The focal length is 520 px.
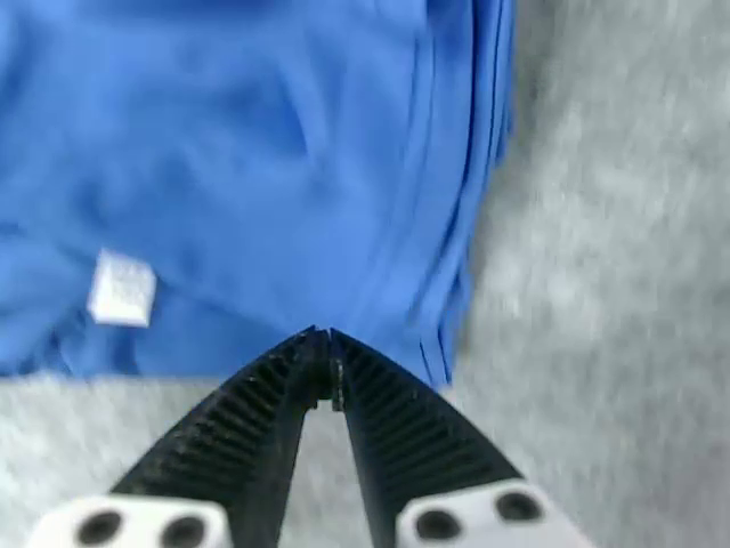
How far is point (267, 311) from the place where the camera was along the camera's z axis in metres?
0.15

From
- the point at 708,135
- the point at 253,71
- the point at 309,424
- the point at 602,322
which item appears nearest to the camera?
the point at 253,71

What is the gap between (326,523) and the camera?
0.23m

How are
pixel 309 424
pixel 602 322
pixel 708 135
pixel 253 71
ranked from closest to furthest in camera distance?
1. pixel 253 71
2. pixel 708 135
3. pixel 602 322
4. pixel 309 424

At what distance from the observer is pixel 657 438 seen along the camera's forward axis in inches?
7.82

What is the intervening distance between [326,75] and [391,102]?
17mm

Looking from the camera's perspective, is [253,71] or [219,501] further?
[253,71]

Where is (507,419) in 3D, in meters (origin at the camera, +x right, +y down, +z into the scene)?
(0.057, 0.058, 0.200)

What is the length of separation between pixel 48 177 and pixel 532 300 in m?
0.15

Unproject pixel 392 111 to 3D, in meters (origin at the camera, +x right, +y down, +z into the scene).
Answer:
(0.008, -0.038, 0.126)

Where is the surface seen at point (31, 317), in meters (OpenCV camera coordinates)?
(-0.096, 0.015, 0.152)

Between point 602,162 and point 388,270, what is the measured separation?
2.92 inches

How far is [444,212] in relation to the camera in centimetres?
13.4

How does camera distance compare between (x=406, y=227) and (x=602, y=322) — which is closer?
(x=406, y=227)

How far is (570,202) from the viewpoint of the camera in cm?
16.2

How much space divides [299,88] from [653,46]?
0.10 metres

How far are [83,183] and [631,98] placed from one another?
0.15m

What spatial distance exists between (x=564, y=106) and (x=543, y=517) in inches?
4.61

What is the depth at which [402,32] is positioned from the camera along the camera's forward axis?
0.392 feet

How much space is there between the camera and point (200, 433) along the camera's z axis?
0.298ft

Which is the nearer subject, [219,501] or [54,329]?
[219,501]

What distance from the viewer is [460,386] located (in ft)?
0.64

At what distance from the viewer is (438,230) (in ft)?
0.45
